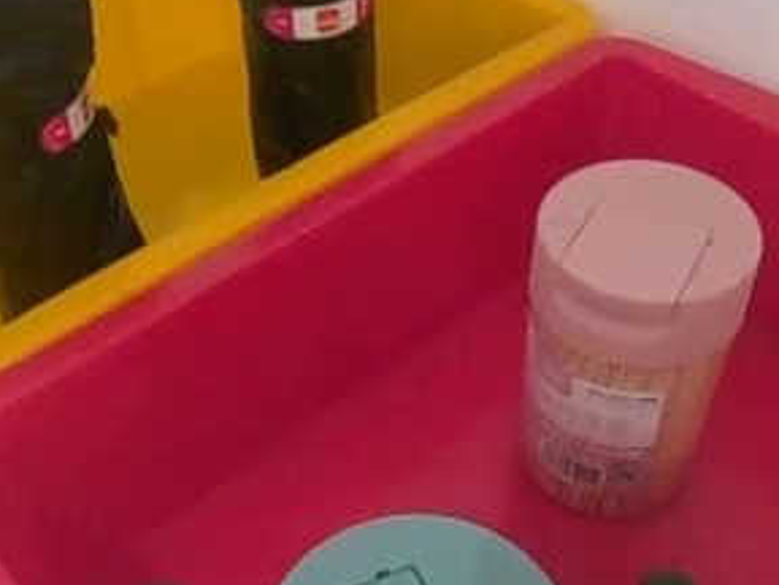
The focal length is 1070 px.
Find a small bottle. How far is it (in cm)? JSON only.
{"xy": [647, 247], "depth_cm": 22.6}
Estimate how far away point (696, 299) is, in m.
0.217
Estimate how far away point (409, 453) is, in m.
0.291
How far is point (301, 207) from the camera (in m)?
0.260
